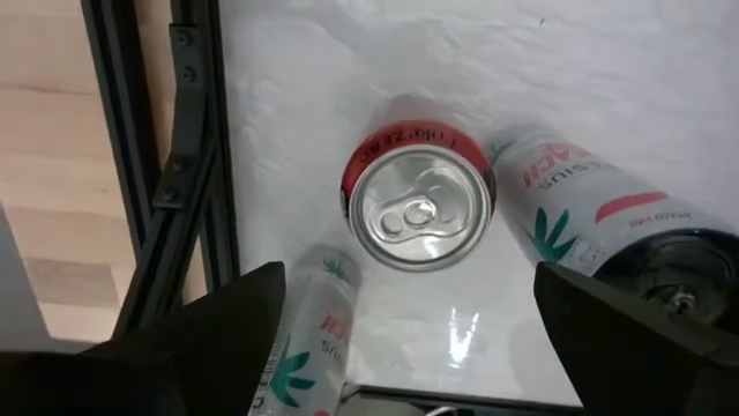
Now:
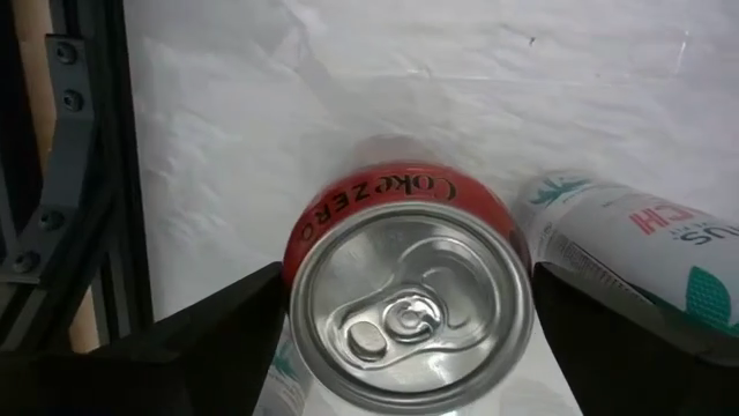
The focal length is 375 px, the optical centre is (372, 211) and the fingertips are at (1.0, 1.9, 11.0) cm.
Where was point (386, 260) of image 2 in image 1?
[408, 179]
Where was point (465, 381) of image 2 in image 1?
[447, 256]
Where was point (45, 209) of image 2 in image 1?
[177, 157]
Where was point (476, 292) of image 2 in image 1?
[459, 202]
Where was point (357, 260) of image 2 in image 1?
[391, 177]
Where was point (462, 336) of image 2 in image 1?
[448, 228]
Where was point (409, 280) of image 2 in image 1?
[421, 191]
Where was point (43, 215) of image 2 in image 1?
[176, 161]
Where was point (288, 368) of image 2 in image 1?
[343, 275]
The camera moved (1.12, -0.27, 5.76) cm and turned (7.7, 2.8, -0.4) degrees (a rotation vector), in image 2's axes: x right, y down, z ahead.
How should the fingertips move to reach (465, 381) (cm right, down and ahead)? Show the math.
In image 1: (447, 256)
Lens distortion: small
With the camera's turn undone = (447, 256) rotated by (-7.7, -2.8, 0.4) degrees = (429, 308)
Parallax in y = 308 - 381 = -73 px
Pixels from centre = 308 - 211 = 97 px
Depth = (focal length * move down - pixels from centre * move ahead) / parallax = (375 * (-0.27) - 97 * 5.76) / (-73) = (-101.25 - 558.72) / (-73) = -659.97 / (-73) = 9.0 cm
Right of the camera = (x - centre x) * depth / focal length = (465 - 372) * 9.0 / 375 = 2.2 cm
Down from the camera = (y - centre y) * depth / focal length = (381 - 211) * 9.0 / 375 = 4.1 cm
From the fingertips = (right, down, depth) - fingertips = (2.2, 4.1, 9.0) - (1.0, 1.9, 11.0) = (1.2, 2.2, -2.0) cm
If I closed now, would that point be between the fingertips? maybe
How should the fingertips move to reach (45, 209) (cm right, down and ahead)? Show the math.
In image 1: (177, 157)
Lens distortion: small
With the camera's turn undone = (177, 157) rotated by (-7.7, -2.8, 0.4) degrees = (156, 206)
Parallax in x = 156 - 45 = 111 px
Pixels from centre = 156 - 372 = -216 px
Depth = (focal length * move right - pixels from centre * move ahead) / parallax = (375 * 1.12 - (-216) * 5.76) / 111 = (420 - (-1244.16)) / 111 = 1664.16 / 111 = 15.0 cm
Right of the camera: about -13.3 cm
Down from the camera: about -0.1 cm
From the fingertips = (right, down, depth) - fingertips = (-13.3, -0.1, 15.0) - (1.0, 1.9, 11.0) = (-14.3, -2.0, 4.0) cm
If I closed now, would that point be between the fingertips? no
